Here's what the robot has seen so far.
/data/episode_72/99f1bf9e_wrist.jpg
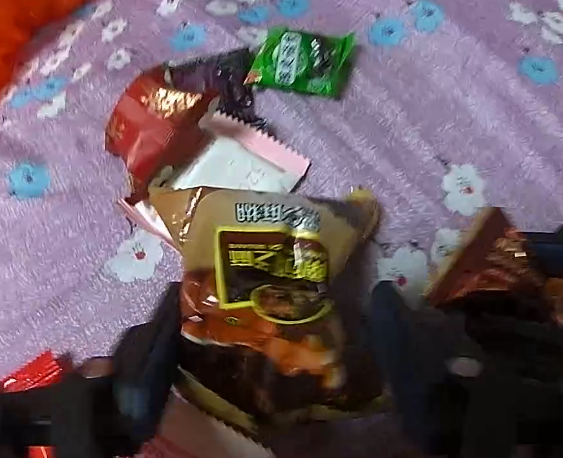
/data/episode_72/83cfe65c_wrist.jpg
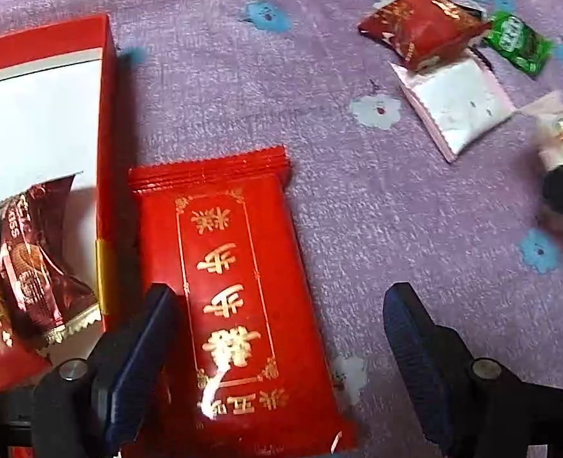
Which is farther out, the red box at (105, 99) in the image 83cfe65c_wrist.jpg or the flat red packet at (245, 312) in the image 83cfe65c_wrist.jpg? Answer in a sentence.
From the camera's viewpoint, the farther of the red box at (105, 99) in the image 83cfe65c_wrist.jpg and the flat red packet at (245, 312) in the image 83cfe65c_wrist.jpg is the red box.
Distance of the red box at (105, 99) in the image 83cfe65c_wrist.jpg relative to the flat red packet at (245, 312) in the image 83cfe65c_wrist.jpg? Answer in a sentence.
From the flat red packet at (245, 312) in the image 83cfe65c_wrist.jpg to the red box at (105, 99) in the image 83cfe65c_wrist.jpg it is 0.103 m.
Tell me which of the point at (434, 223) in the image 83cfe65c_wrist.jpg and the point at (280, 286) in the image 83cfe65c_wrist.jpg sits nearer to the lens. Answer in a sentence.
The nearer to the camera, of the point at (434, 223) in the image 83cfe65c_wrist.jpg and the point at (280, 286) in the image 83cfe65c_wrist.jpg, is the point at (280, 286) in the image 83cfe65c_wrist.jpg.
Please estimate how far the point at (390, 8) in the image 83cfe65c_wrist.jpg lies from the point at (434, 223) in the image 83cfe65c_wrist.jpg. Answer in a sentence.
The distance from the point at (390, 8) in the image 83cfe65c_wrist.jpg to the point at (434, 223) in the image 83cfe65c_wrist.jpg is 0.110 m.
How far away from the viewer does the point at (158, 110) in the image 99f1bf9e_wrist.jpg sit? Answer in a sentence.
The scene depth at the point at (158, 110) in the image 99f1bf9e_wrist.jpg is 0.142 m.
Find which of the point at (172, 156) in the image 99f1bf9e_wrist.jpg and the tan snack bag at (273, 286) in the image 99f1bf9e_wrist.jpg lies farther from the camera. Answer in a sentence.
As for the point at (172, 156) in the image 99f1bf9e_wrist.jpg and the tan snack bag at (273, 286) in the image 99f1bf9e_wrist.jpg, the farther away is the point at (172, 156) in the image 99f1bf9e_wrist.jpg.
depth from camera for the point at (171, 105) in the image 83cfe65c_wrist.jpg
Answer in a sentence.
The z-distance from the camera to the point at (171, 105) in the image 83cfe65c_wrist.jpg is 0.174 m.
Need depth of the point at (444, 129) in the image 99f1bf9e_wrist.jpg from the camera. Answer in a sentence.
The distance between the lens and the point at (444, 129) in the image 99f1bf9e_wrist.jpg is 0.172 m.
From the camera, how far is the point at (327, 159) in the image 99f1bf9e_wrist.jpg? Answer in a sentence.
The point at (327, 159) in the image 99f1bf9e_wrist.jpg appears at a camera distance of 0.170 m.
